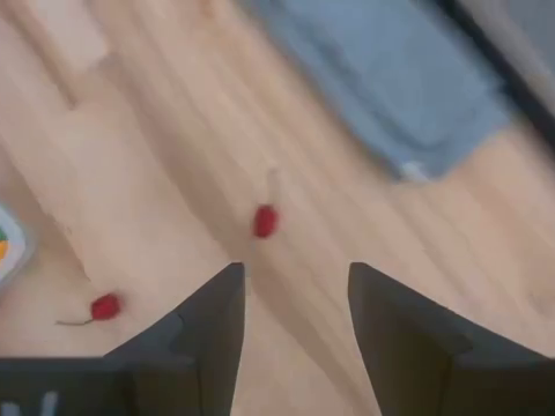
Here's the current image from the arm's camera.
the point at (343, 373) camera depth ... 316 millimeters.
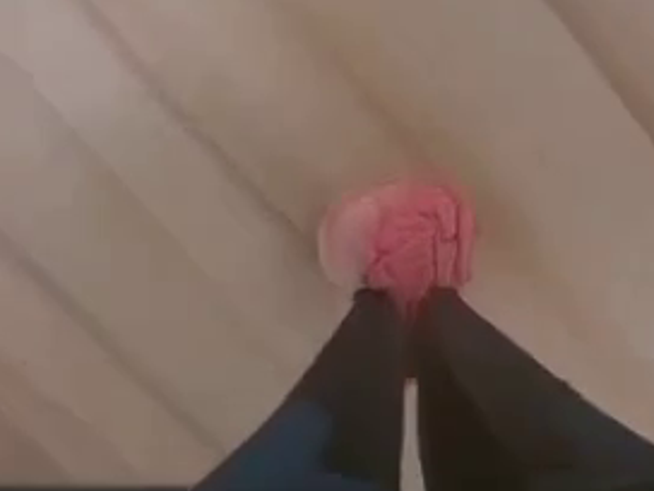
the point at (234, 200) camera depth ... 131 millimeters.
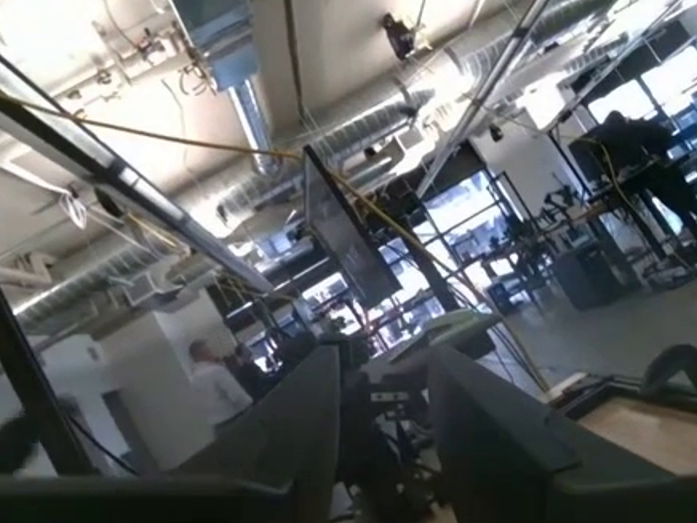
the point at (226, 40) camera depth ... 2481 millimeters.
